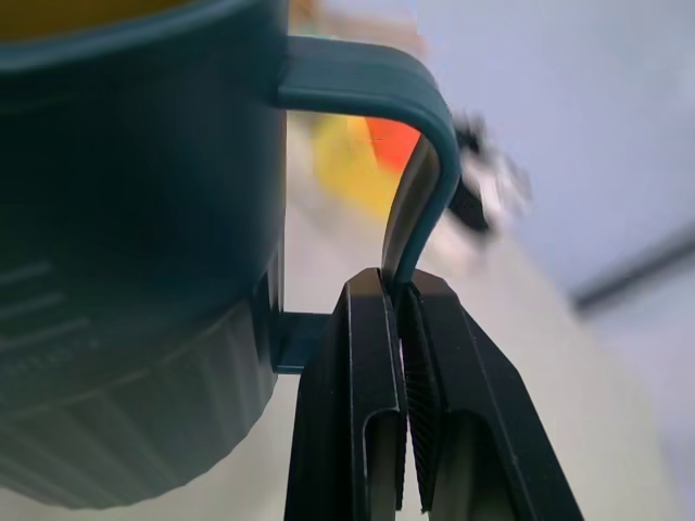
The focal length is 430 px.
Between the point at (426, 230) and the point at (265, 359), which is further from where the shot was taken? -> point at (265, 359)
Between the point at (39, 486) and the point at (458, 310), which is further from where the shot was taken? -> point at (39, 486)
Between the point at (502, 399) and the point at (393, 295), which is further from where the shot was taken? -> point at (393, 295)
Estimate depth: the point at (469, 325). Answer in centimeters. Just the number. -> 7.1
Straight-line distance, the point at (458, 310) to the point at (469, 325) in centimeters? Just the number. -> 0.3
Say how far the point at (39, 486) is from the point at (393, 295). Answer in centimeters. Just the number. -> 9.1
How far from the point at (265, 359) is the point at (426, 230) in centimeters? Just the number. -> 5.0
